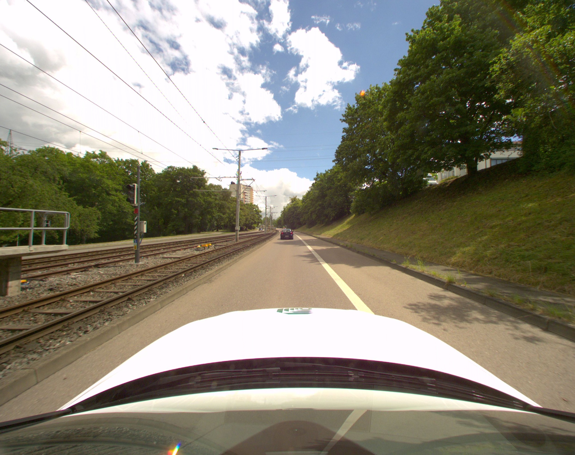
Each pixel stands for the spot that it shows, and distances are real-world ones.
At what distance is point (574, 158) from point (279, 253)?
13.3 metres

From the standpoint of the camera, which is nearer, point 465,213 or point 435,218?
point 465,213

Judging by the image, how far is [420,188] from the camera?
2333 centimetres

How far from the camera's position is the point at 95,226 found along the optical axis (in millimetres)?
25902

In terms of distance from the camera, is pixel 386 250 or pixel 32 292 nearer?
pixel 32 292

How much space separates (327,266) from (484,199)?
30.6 ft

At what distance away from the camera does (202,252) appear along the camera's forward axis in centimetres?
1410

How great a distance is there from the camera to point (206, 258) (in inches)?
453

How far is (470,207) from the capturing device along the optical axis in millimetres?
11046

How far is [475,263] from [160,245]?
22.3 metres

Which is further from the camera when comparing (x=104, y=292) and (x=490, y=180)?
(x=490, y=180)

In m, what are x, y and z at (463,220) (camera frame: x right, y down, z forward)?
(7.76, -0.23, 9.69)

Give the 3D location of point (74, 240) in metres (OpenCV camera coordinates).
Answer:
(-44.57, 2.81, 44.11)

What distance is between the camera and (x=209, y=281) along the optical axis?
246 inches

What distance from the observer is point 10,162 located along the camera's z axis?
18.6m

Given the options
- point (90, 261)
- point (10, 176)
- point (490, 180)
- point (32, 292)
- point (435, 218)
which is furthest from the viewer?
point (10, 176)

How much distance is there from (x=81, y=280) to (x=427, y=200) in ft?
69.9

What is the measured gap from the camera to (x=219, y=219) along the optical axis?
247 feet

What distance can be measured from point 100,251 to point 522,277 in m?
19.8

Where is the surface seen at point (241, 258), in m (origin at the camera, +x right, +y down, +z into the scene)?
(-2.51, 1.58, 10.69)

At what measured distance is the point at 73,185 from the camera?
131ft

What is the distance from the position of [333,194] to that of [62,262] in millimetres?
39562

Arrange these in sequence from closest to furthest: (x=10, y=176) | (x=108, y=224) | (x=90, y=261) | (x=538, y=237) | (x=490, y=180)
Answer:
1. (x=538, y=237)
2. (x=90, y=261)
3. (x=490, y=180)
4. (x=10, y=176)
5. (x=108, y=224)
